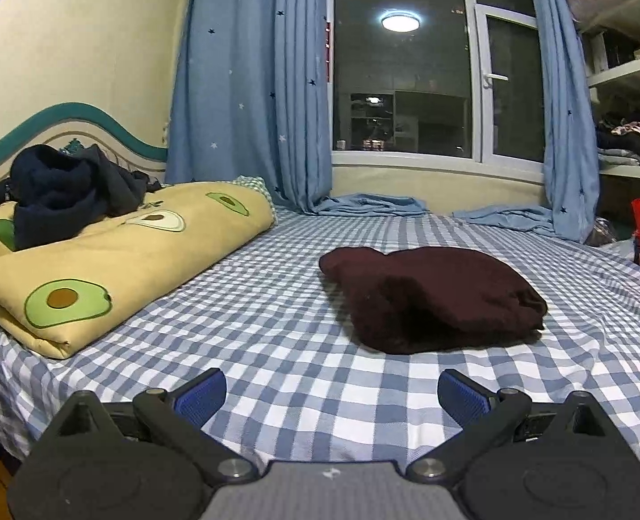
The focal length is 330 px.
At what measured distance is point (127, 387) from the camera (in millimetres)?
273

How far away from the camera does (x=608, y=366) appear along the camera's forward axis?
27.0 cm

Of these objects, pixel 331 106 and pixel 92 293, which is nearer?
pixel 92 293

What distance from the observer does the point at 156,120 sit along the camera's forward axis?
1569 mm

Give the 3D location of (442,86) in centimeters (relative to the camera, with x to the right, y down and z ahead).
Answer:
(66.8, -98.6, 158.0)

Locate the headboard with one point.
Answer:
[61, 125]

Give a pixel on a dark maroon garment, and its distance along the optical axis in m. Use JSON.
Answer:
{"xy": [436, 295], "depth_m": 0.349}

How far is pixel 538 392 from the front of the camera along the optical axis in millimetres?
249

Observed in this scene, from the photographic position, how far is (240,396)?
0.279 meters

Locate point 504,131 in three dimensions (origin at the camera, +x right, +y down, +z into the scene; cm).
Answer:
(99.7, -73.5, 152.2)

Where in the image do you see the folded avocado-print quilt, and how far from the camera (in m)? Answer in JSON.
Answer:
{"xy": [106, 268], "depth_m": 0.455}

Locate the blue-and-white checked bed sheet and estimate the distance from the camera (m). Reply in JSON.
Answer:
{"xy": [284, 339], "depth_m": 0.383}

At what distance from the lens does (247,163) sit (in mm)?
1713

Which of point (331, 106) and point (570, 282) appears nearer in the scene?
point (570, 282)

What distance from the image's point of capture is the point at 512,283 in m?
0.399

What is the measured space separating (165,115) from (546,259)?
76.16 inches

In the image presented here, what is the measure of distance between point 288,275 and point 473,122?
5.017 feet

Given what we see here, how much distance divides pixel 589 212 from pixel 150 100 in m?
2.241

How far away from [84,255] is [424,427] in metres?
0.547

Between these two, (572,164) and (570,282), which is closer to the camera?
(570,282)

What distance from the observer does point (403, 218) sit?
4.709 feet
